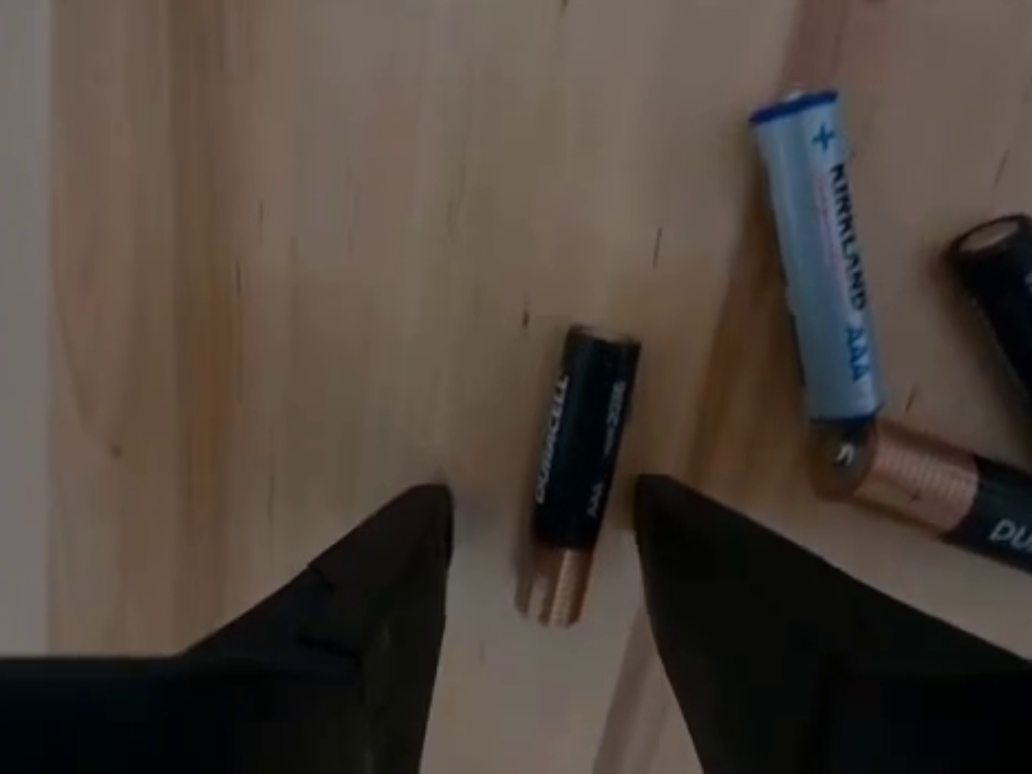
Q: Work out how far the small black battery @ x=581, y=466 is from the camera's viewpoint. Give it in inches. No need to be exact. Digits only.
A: 4
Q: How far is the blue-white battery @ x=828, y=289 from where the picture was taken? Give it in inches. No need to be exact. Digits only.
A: 4
